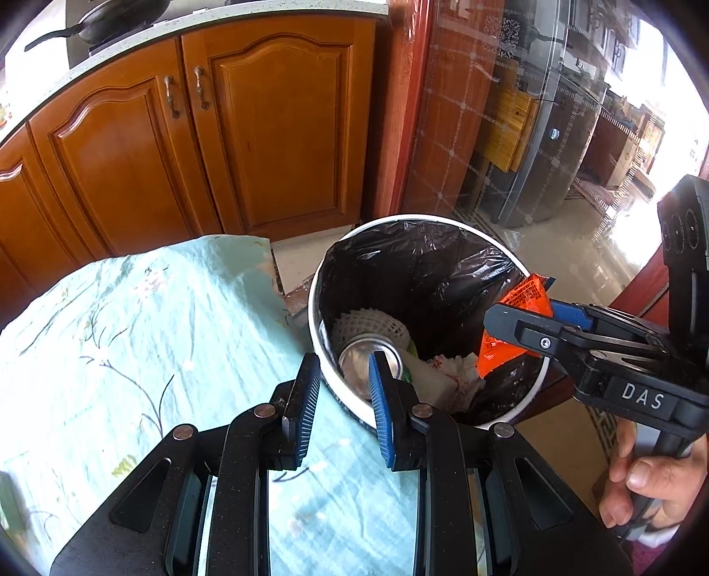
Q: What depth does the camera see the point at 341,218 at?
A: About 90.9 cm.
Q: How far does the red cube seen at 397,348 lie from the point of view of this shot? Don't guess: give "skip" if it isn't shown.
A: skip
Q: So how far away from us is the pale green flowered cloth seen at 133,337 in this picture? Don't guess: give "skip" if it isn't shown.
A: About 19.8 cm.
